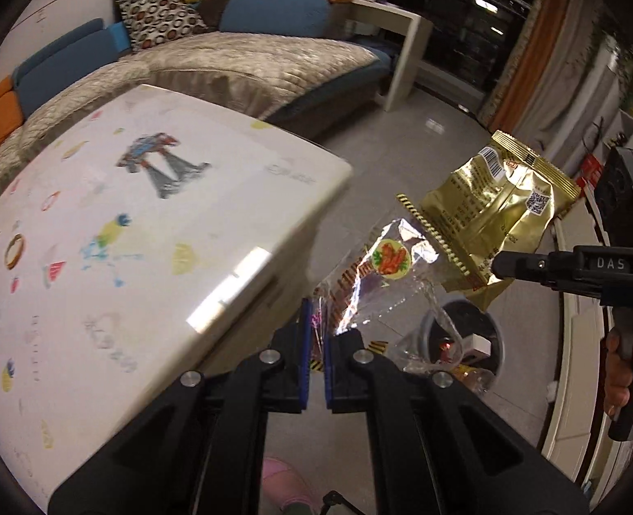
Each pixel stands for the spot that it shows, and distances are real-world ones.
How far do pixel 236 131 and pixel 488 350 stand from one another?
2.202 ft

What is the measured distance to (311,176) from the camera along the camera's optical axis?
314mm

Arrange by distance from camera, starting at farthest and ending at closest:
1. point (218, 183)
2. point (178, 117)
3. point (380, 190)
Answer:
point (380, 190)
point (178, 117)
point (218, 183)

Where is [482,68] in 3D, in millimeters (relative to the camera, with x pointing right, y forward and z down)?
(2355, 2203, -2657)

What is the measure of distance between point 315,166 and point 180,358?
0.280 metres

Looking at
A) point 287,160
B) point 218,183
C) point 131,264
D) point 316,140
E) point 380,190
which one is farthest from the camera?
point 316,140

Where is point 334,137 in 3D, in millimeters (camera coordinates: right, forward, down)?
(92, 1159, -600)

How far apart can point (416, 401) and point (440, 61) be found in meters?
4.222

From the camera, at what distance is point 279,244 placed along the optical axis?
254 millimetres

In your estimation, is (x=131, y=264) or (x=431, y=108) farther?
(x=431, y=108)

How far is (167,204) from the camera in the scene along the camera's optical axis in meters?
0.257

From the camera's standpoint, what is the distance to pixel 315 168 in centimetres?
32.3

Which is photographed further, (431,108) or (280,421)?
(431,108)

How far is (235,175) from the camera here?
295 millimetres

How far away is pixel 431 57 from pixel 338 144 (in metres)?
3.233

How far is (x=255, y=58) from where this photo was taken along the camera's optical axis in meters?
0.615

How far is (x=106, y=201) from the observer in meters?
0.244

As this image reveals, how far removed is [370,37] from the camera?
1.325m

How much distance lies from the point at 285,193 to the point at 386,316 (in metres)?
0.546

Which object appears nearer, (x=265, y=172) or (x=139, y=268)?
(x=139, y=268)

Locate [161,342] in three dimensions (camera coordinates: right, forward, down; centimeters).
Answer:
(-13.5, 18.1, 7.5)

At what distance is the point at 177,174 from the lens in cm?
28.4

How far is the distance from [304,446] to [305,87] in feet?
3.355
